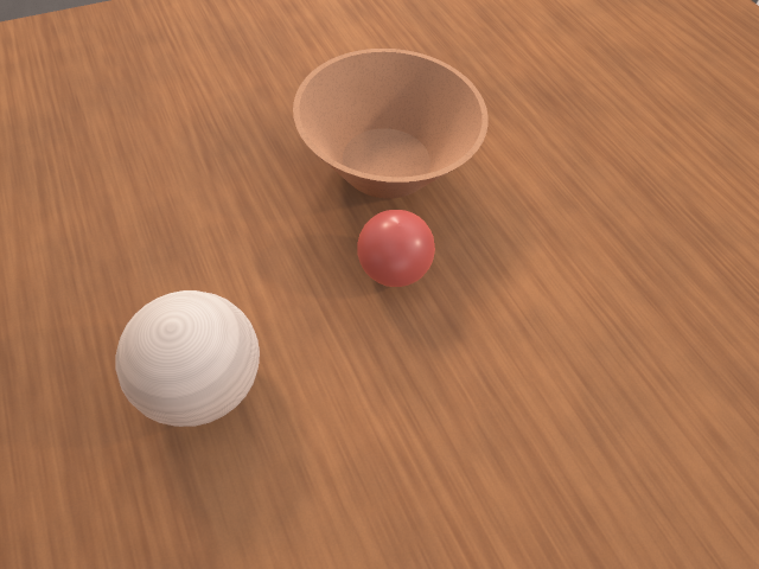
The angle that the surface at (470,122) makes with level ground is 59°.
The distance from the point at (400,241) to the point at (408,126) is 12 centimeters.
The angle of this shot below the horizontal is 59°.
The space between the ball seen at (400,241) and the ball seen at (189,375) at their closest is 6 centimeters.
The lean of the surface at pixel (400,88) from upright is 31°.
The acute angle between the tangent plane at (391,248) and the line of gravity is 53°.
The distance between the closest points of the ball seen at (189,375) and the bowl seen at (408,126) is 9 centimeters.
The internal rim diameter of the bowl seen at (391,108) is 10 centimeters.
